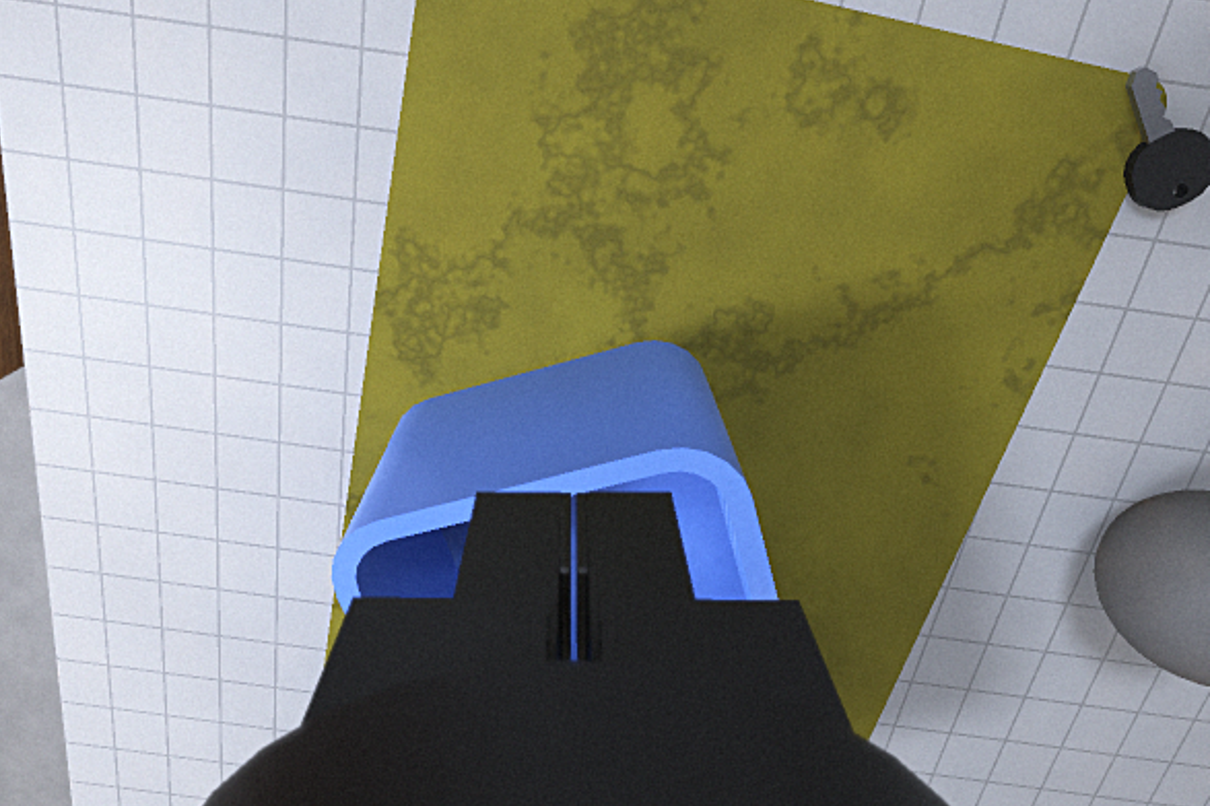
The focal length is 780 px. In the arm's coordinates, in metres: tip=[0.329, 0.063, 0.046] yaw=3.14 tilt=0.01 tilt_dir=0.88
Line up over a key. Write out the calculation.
Key: at (1163, 151)
Where the gripper would land: (576, 302)
Gap right in the picture: about 0.161 m
Gap up in the picture: about 0.043 m
Picture right, in the arm's axes = (cos(yaw), sin(yaw)) = (cos(3.14), sin(3.14)) = (-1.000, 0.002)
Picture up, in the arm's axes = (-sin(yaw), cos(yaw)) = (-0.002, -1.000)
Move = gap right * picture right + gap up * picture up = 0.161 * (-1.000, 0.002) + 0.043 * (-0.002, -1.000) = (-0.161, -0.043) m
Target = tip + move = (0.329, 0.063) + (-0.161, -0.043) = (0.168, 0.020) m
Length of the move = sqrt((-0.161)^2 + (-0.043)^2) = 0.167 m
Lined up before moving (within 0.02 m)? 0.167 >= 0.02, so no
